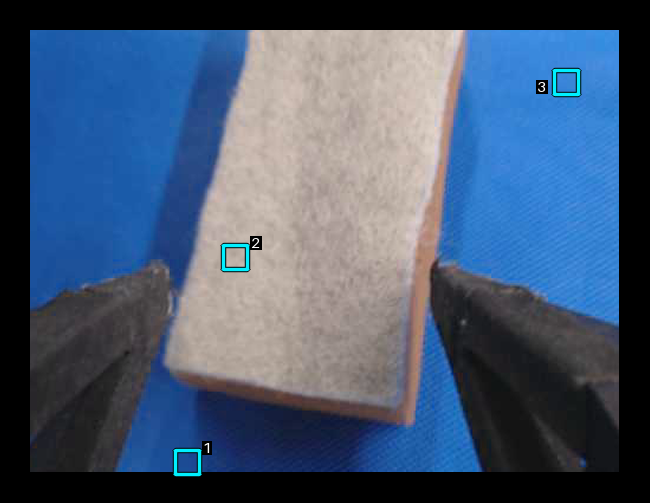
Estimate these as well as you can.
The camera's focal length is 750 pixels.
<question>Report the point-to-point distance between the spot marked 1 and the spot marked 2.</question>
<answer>Roughly 2.3in</answer>
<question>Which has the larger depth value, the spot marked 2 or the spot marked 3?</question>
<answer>The spot marked 3</answer>
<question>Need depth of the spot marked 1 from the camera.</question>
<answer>Roughly 7.2in</answer>
